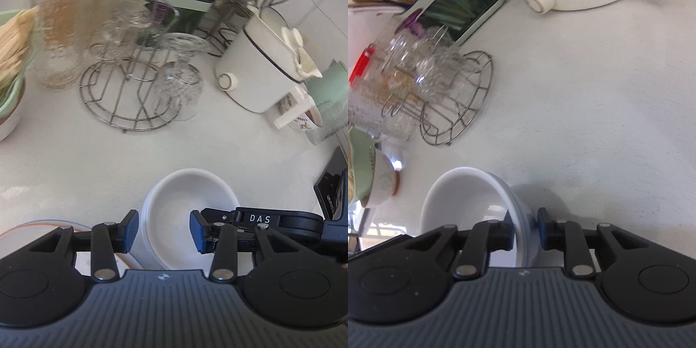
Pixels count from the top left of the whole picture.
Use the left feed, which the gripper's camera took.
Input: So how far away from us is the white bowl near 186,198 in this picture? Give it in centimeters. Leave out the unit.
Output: 25.0
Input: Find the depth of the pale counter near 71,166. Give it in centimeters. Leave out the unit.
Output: 22.4
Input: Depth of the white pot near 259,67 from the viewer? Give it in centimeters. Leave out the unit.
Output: 31.0
